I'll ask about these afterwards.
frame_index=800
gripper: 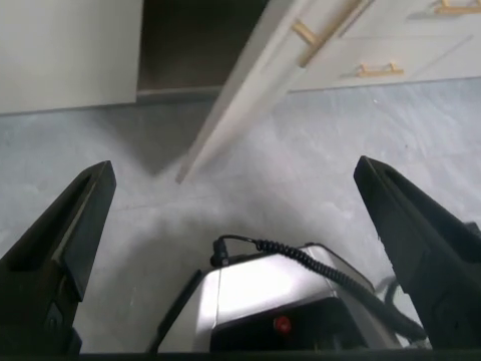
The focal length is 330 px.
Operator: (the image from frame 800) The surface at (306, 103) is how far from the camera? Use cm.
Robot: 101.8
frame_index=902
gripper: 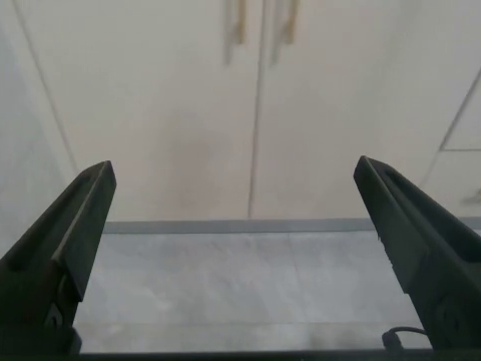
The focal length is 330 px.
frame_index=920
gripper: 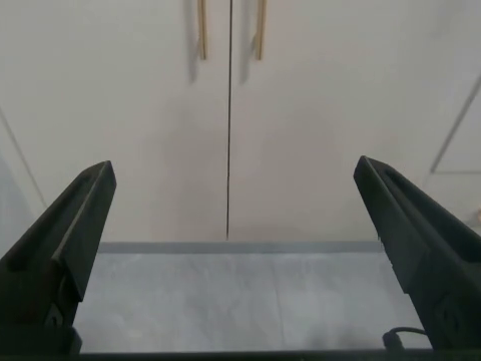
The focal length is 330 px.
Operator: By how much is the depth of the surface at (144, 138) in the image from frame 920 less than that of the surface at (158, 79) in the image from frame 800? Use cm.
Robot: 13.8
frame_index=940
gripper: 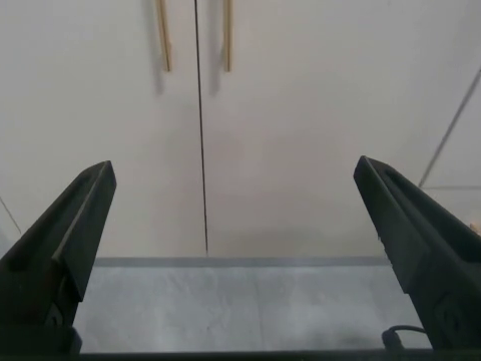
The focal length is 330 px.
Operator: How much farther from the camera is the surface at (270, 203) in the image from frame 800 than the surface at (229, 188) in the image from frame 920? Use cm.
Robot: 21.2
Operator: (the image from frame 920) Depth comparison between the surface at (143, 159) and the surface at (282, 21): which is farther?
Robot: surface at (143, 159)
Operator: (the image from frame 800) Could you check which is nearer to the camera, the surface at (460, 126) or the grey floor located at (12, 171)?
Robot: grey floor located at (12, 171)
